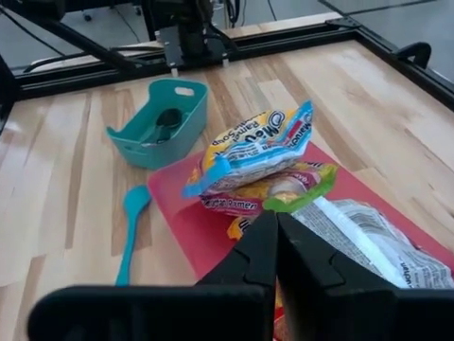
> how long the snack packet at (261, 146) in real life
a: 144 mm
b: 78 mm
a
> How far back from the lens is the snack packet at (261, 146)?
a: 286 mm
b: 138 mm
a
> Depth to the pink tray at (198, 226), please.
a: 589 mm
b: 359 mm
b
